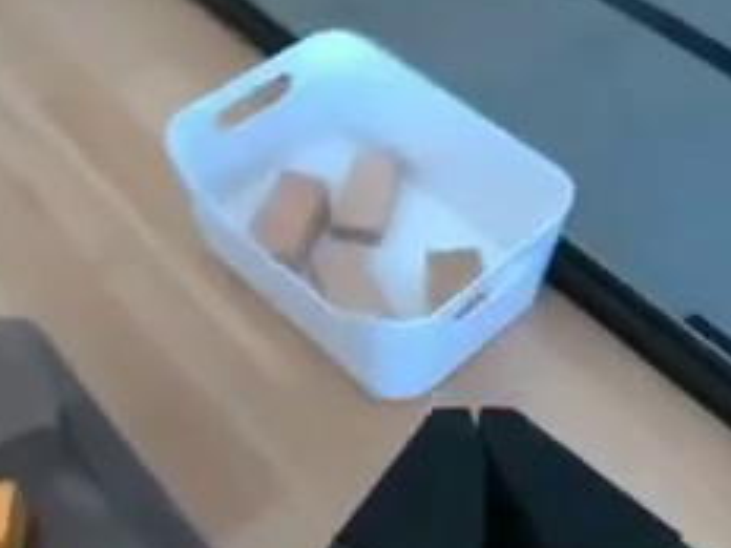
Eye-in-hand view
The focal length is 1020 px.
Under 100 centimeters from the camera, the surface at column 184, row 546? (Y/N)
Y
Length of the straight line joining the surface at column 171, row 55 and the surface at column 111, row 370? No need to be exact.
27 centimeters
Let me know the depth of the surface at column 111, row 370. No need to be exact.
56 centimeters
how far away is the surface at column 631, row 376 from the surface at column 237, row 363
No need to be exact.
22 centimeters
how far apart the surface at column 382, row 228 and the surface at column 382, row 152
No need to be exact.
7 centimeters
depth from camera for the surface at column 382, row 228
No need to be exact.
61 centimeters
